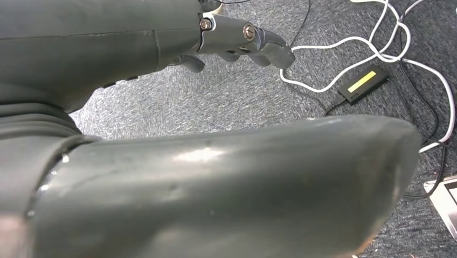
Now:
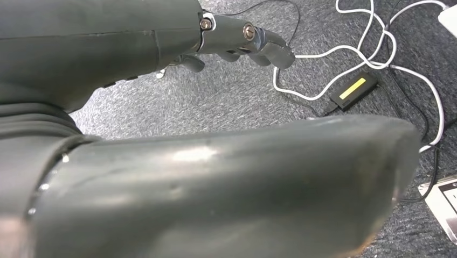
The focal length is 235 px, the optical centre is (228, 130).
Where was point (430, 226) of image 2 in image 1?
[433, 223]
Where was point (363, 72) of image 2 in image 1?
[373, 65]
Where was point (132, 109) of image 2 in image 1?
[135, 95]
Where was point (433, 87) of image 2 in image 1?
[445, 83]
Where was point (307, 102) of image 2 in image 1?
[314, 95]
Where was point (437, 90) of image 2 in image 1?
[450, 86]
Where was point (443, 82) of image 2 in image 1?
[456, 78]
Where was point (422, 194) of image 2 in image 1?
[427, 191]
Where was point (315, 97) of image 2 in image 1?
[322, 89]
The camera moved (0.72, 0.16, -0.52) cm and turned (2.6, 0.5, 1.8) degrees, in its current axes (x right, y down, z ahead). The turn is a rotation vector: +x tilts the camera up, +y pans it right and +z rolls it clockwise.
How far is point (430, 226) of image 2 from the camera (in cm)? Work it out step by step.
Same point in image 1: (433, 223)
Lens distortion: small
Without the rotation = (433, 223) rotated by (-2.6, -0.5, -1.8) degrees = (436, 228)
Shift in x = 436 − 430 = 6 px, too small to triangulate
Depth ≈ 40.7 cm
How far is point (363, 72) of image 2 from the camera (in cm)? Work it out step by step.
Same point in image 1: (373, 65)
Lens distortion: small
Without the rotation = (373, 65) rotated by (-2.6, -0.5, -1.8) degrees = (367, 72)
Shift in x = 367 − 363 = 4 px, too small to triangulate
Depth ≈ 56.3 cm
